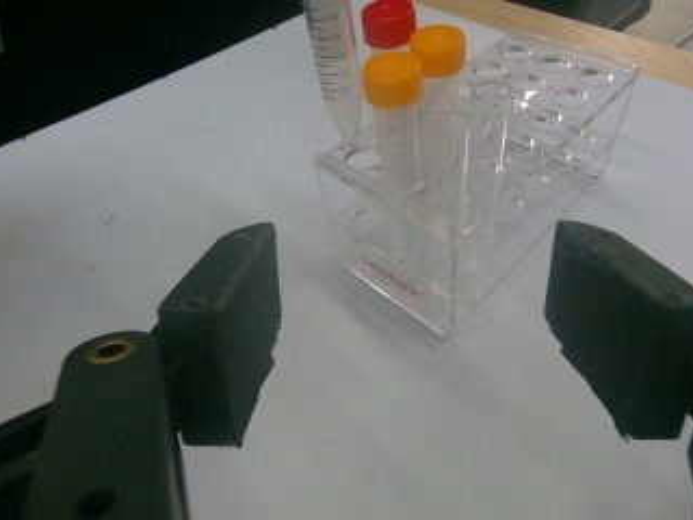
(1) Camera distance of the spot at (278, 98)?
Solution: Looks like 39.3 cm.
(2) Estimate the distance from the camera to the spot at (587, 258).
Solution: I'd estimate 8.3 cm.
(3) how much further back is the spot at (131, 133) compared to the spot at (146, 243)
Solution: 8.7 cm.
